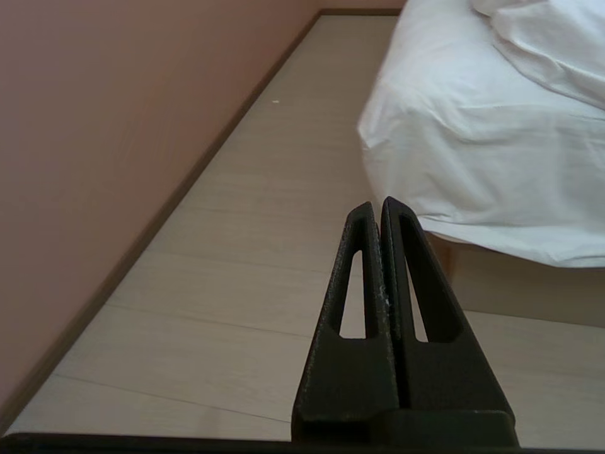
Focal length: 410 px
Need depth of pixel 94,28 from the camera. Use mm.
1040 mm
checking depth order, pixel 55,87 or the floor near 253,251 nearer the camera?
pixel 55,87
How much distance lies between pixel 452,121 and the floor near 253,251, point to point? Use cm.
72.9 cm
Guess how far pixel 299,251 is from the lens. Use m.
1.185 m
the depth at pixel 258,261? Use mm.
1175 mm
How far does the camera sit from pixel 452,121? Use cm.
62.3 cm
